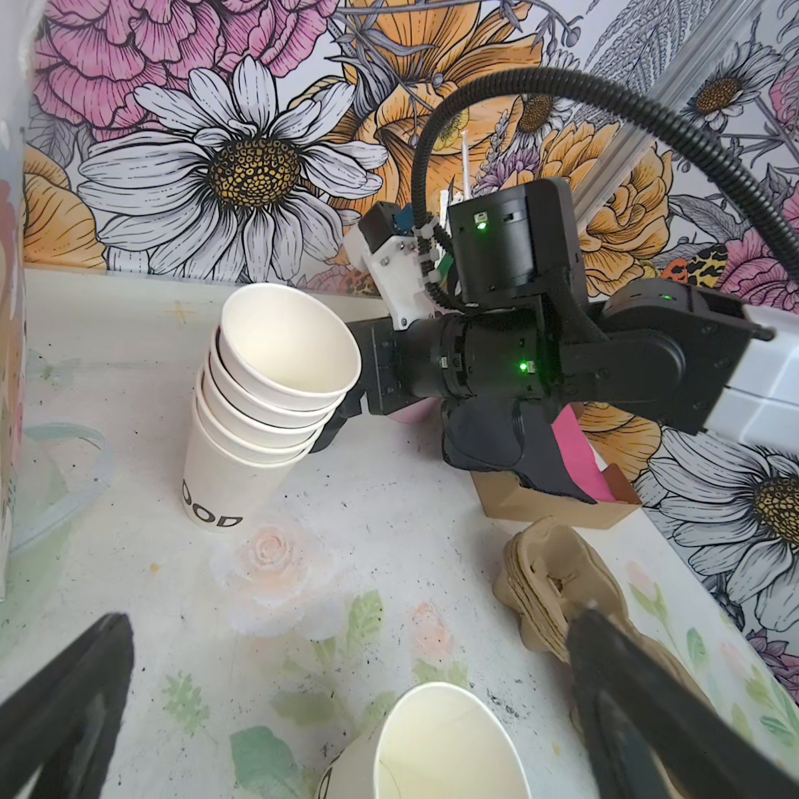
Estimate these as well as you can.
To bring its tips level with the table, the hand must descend 0.245 m.
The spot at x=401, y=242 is 0.218 m above the table.
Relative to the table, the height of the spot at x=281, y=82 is 0.225 m.
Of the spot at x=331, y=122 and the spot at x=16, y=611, the spot at x=331, y=122 is higher.
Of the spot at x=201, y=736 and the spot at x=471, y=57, the spot at x=201, y=736 is lower.
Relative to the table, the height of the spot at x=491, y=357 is 0.211 m.
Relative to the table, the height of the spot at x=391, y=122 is 0.233 m.
